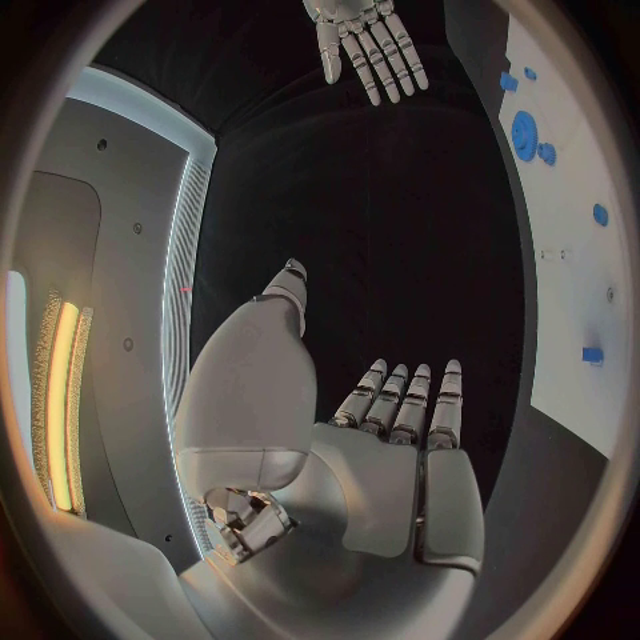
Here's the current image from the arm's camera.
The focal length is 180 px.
Input: i need the depth for the spot at (350, 251)
Tell me briefly.
Output: Somewhere near 60.0 cm.
Input: how far between the spot at (350, 251) and the spot at (176, 270)
Tell me briefly.
Output: Close to 119.3 cm.
Input: Distance from camera: which is greater, the spot at (212, 226) or the spot at (355, 256)? Tell me briefly.
Output: the spot at (212, 226)
Input: Tell me: the spot at (312, 196) or the spot at (362, 328), which is nearer the camera? Tell me briefly.
Output: The nearer one is the spot at (362, 328).
Input: Need the closer of the spot at (176, 270) and the spot at (398, 276) to the camera. Tell me briefly.
Output: Going with the spot at (398, 276).
Input: What distance is there between the spot at (312, 196) and the spot at (362, 328)? Tell me briefly.
Output: Somewhere around 47.0 cm.
